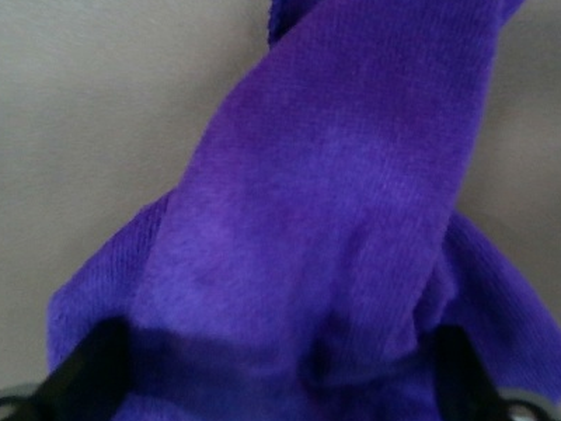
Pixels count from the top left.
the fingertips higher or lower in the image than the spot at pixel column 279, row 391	higher
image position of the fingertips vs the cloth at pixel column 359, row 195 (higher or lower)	lower
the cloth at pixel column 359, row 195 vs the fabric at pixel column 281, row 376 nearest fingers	the fabric
